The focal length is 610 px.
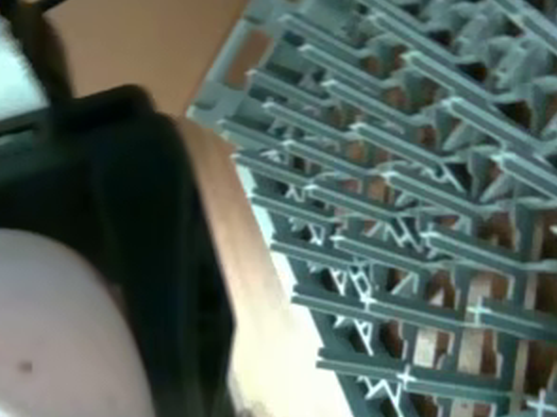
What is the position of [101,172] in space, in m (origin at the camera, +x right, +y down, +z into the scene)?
(-0.037, -0.007, 0.129)

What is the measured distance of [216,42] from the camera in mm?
830

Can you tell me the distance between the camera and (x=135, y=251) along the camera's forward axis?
0.123 meters

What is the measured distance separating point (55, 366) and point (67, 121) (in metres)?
0.070

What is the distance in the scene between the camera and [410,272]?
429 mm

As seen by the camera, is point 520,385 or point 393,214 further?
point 393,214

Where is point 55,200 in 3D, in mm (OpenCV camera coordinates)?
(-46, -1, 127)

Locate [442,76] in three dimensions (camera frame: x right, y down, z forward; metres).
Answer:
(0.102, -0.082, 0.391)

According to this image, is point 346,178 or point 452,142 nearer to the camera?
point 452,142

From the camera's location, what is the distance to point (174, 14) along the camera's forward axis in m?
0.796

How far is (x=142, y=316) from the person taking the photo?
0.385ft

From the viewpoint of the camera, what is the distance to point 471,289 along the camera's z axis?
0.402 metres

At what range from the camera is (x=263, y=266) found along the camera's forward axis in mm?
620

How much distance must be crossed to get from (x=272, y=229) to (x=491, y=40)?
243 millimetres

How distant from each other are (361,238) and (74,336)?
0.320 m

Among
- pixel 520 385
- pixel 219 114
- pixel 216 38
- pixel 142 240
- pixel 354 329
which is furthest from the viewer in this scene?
pixel 216 38

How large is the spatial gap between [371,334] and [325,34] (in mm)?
271

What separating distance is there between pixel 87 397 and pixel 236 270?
58.2 centimetres

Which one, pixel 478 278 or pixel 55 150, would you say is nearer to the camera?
pixel 55 150

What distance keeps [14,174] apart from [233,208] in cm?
57.6

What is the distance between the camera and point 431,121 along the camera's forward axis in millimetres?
467

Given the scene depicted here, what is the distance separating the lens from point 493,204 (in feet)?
1.286

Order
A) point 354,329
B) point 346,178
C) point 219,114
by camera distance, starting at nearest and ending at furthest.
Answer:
1. point 354,329
2. point 346,178
3. point 219,114
